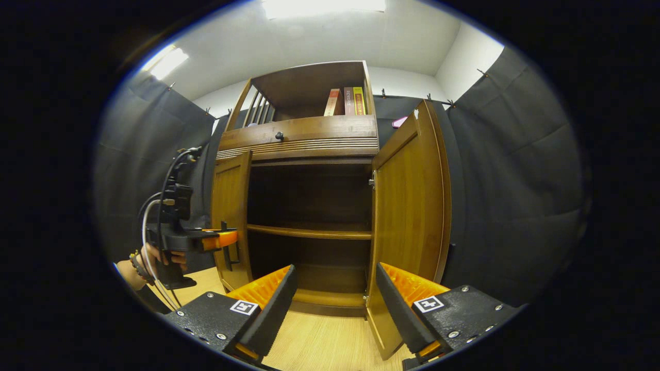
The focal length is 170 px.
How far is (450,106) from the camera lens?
92.5 cm

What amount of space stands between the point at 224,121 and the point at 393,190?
1619mm

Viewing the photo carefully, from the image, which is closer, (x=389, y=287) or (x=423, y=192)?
(x=389, y=287)

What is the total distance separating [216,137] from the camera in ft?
3.814

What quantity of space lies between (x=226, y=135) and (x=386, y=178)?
2.026ft

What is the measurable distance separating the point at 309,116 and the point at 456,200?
1110 mm

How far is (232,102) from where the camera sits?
1.579 meters

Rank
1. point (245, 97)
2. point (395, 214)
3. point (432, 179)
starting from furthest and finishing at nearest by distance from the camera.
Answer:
point (245, 97)
point (395, 214)
point (432, 179)

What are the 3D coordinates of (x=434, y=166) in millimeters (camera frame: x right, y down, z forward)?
(103, -26, 140)

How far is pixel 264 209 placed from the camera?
0.841 meters

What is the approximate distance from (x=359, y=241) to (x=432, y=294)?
2.424 feet

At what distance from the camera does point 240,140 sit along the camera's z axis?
515 millimetres

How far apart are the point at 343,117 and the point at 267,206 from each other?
649mm

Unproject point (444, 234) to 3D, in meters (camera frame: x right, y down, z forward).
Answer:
(0.106, 0.047, 0.122)

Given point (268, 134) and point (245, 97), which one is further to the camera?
point (245, 97)

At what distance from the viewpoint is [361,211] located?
30.42 inches

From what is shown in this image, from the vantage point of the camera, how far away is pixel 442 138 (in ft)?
0.434

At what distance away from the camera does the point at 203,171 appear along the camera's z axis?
109.8cm

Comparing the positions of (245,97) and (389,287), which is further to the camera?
(245,97)

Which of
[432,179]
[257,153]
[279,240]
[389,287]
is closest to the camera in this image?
[389,287]

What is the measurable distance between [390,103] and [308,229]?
1.107 meters

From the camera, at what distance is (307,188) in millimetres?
829

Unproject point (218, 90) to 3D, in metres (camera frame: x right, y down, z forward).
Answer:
(-1.867, -1.861, 1.751)
